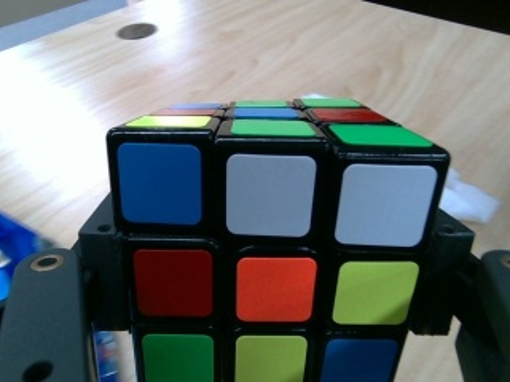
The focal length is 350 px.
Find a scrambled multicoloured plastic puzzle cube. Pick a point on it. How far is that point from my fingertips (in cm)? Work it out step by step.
Where the fingertips would meet: at (252, 197), depth ≈ 11.2 cm
Scrambled multicoloured plastic puzzle cube: at (276, 193), depth ≈ 6.5 cm
Ahead = object depth - fingertip depth = 6.5 - 11.2 = -4.7 cm
Right of the fingertips ≈ 0.1 cm
Down from the fingertips ≈ -0.2 cm
Distance = √(ahead² + right² + down²) = √((-4.7)² + 0.1² + (-0.2)²) = 4.7 cm
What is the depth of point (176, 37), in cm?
40.6
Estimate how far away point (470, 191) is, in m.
0.221
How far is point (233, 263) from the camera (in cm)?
7.0
